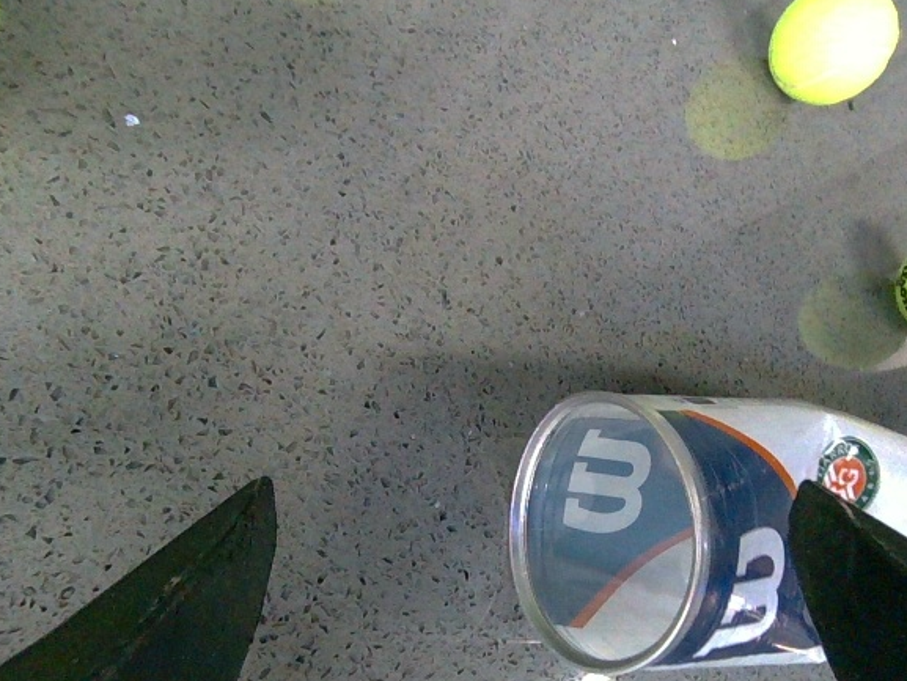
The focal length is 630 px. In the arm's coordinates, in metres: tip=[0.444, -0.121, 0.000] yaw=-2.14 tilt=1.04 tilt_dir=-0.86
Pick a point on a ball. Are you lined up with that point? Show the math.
Ball: pixel (835, 38)
Where the gripper would land, going straight down: (346, 576)
Error right in the picture ≈ 0.236 m
Error up in the picture ≈ 0.304 m
Picture right, in the arm's axes = (cos(yaw), sin(yaw)) = (cos(-2.14), sin(-2.14)) = (-0.539, -0.842)
Picture up, in the arm's axes = (-sin(yaw), cos(yaw)) = (0.842, -0.539)
Move = error right · picture right + error up · picture up = 0.236 · (-0.539, -0.842) + 0.304 · (0.842, -0.539) = (0.129, -0.363) m
Target = tip + move = (0.444, -0.121) + (0.129, -0.363) = (0.573, -0.484) m
Distance to move = √(0.129² + (-0.363)²) = 0.385 m
Lined up (within 0.02 m)? 0.385 ≥ 0.02, so no
